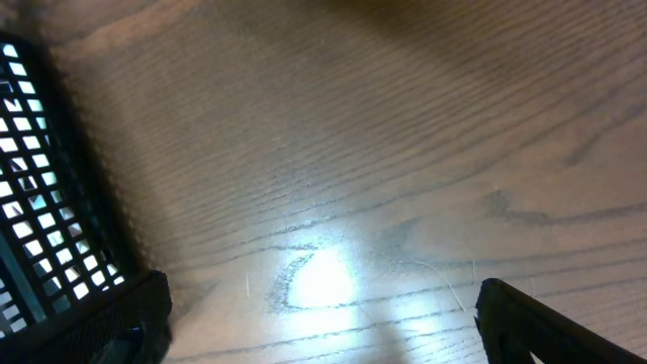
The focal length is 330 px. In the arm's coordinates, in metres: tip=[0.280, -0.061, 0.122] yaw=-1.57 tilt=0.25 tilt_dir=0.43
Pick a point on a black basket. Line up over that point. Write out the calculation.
Black basket: pixel (68, 262)
Spot straight below the gripper: (343, 192)
Offset right in the picture ~ -0.168 m
Offset up in the picture ~ -0.037 m
Picture right, in the arm's axes = (cos(yaw), sin(yaw)) = (cos(-1.57), sin(-1.57)) = (0.001, -1.000)
Picture up, in the arm's axes = (-sin(yaw), cos(yaw)) = (1.000, 0.001)
Move = offset right * picture right + offset up * picture up = -0.168 * (0.001, -1.000) + (-0.037) * (1.000, 0.001) = (-0.037, 0.168) m
Goal = tip + move = (0.280, -0.061) + (-0.037, 0.168) = (0.243, 0.107) m
Length of the move = sqrt((-0.037)**2 + 0.168**2) = 0.172 m
Lined up already (within 0.02 m)? 0.172 >= 0.02, so no
